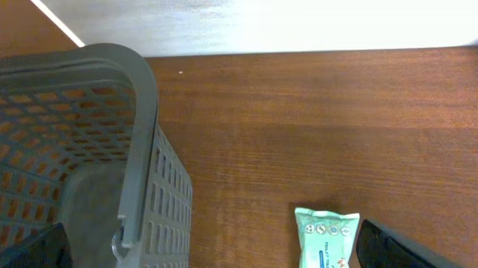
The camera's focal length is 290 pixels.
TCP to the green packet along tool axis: 23cm
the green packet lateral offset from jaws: 15cm to the right
